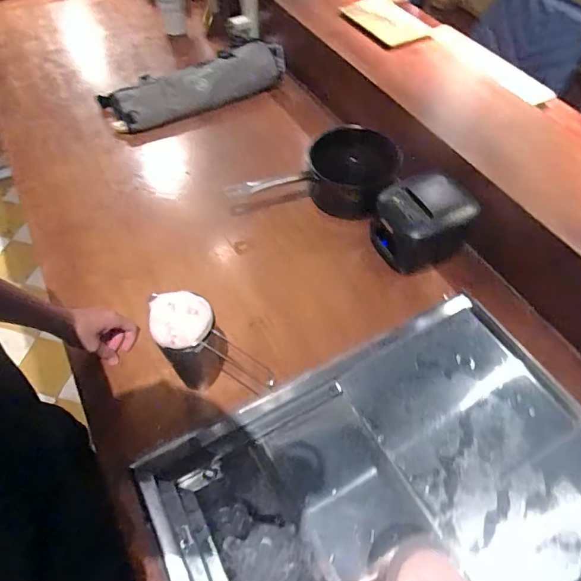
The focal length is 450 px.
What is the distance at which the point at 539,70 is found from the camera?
1360mm

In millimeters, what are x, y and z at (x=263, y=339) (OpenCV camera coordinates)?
(-47, 85, 775)

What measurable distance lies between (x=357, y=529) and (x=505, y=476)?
22.1 centimetres

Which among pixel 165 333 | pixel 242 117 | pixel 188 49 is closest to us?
pixel 165 333

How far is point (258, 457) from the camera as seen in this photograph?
68.6 cm

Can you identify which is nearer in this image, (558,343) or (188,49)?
(558,343)

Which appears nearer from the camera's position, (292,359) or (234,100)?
(292,359)

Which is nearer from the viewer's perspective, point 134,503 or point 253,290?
point 134,503

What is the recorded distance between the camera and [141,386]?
0.71 m

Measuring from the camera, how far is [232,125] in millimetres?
1111

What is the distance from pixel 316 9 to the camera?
1.10m

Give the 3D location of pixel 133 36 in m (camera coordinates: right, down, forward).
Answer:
(-0.452, -0.734, 1.292)

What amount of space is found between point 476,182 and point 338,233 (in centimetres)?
26.8

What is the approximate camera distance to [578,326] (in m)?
0.73

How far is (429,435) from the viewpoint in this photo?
2.187ft

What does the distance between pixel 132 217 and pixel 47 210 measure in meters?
0.18

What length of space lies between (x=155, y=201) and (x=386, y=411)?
0.65 meters

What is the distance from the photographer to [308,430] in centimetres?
69.4

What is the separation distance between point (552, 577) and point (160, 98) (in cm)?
117.0

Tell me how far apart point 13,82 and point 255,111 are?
0.65 meters

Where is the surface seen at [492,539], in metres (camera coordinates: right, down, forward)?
(0.264, 0.327, 0.586)

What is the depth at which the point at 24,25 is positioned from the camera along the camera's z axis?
4.396 ft

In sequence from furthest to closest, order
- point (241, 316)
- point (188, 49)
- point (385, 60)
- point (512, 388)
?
point (188, 49) > point (385, 60) > point (241, 316) > point (512, 388)
